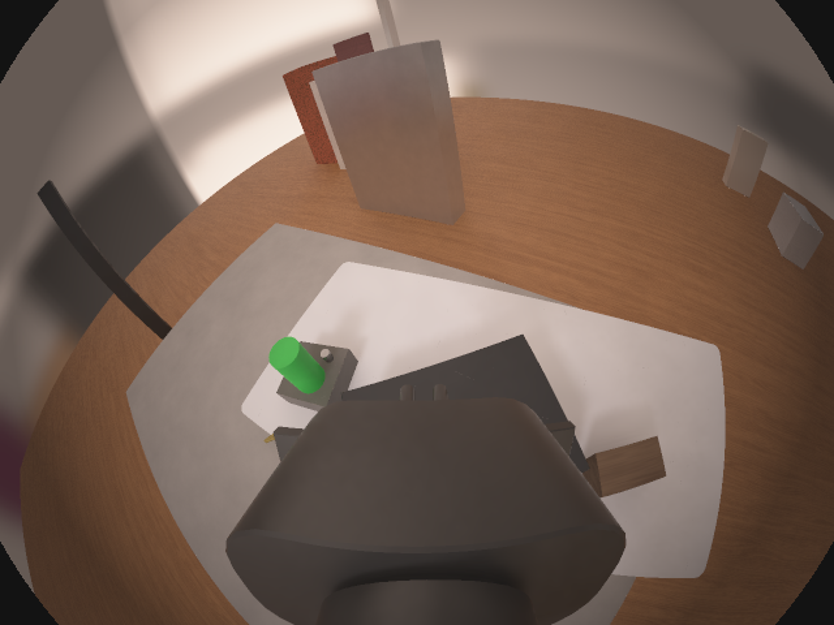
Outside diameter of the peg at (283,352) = 38 mm
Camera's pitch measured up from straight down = 40 deg
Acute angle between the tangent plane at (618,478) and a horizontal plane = 0 deg
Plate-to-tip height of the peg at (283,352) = 61 mm
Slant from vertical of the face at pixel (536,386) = 90 deg
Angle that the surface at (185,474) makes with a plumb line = 90 deg
